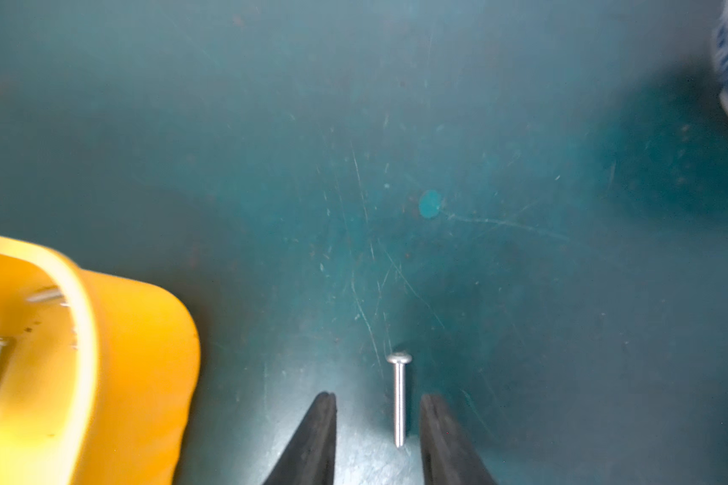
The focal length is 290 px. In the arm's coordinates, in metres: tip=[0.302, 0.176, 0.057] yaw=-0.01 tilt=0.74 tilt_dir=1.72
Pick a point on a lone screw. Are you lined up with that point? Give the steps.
Lone screw: at (399, 397)
Spot straight below the gripper: (380, 389)
Error right in the image ~ 0.009 m
Error up in the image ~ -0.003 m
Image right, in the arm's axes = (cos(yaw), sin(yaw)) = (cos(-0.01), sin(-0.01)) = (1.000, -0.010)
Image up, in the arm's axes = (-sin(yaw), cos(yaw)) = (0.010, 1.000)
Move = error right * image right + error up * image up = 0.009 * (1.000, -0.010) + (-0.003) * (0.010, 1.000) = (0.009, -0.003) m
Target = tip + move = (0.302, 0.176) + (0.009, -0.003) = (0.311, 0.173) m
Distance to move = sqrt(0.009**2 + (-0.003)**2) = 0.009 m
Lined up (within 0.02 m)? 0.009 < 0.02, so yes
